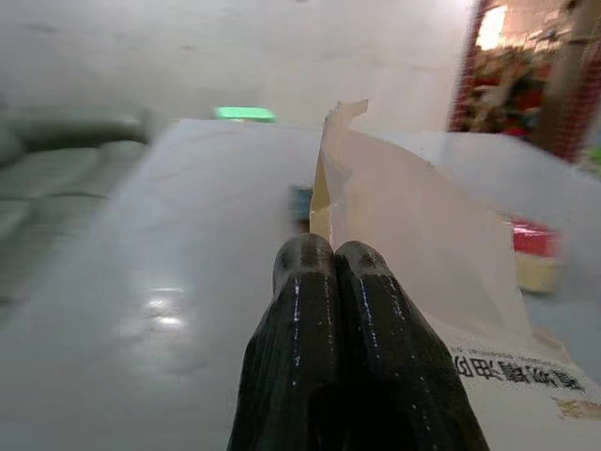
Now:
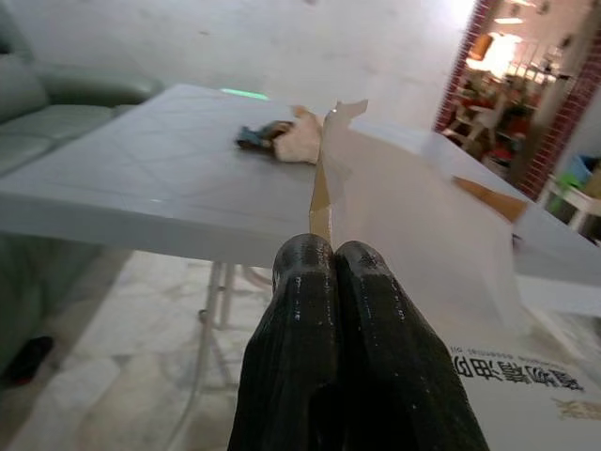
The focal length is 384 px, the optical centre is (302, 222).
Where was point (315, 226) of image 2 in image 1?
moved
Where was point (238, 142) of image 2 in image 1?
[292, 216]
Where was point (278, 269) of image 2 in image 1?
on the gripper
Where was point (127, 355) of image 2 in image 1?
out of view
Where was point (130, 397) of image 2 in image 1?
out of view
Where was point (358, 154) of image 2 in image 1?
moved
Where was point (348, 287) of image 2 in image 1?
on the gripper
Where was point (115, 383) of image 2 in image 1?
out of view
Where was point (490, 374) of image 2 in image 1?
on the gripper
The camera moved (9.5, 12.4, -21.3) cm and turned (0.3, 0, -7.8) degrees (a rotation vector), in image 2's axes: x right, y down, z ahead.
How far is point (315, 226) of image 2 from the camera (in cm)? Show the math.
In image 1: it moved, so can't triangulate
Depth ≈ 12.8 cm
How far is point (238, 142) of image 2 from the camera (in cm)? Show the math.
In image 1: (292, 216)
Lens distortion: small
Corrected for the turn = (292, 216) rotated by (-0.3, 0, 7.8) degrees = (293, 217)
Disparity in y = 217 − 142 = 75 px
Pixels from centre = 217 − 222 = -5 px
Depth = (focal length × move down − pixels from centre × move ahead) / disparity = (384 × 12.4 − (-5) × (-21.3)) / 75 = (4761.6 − 106.5) / 75 = 4655.1 / 75 = 62.1 cm
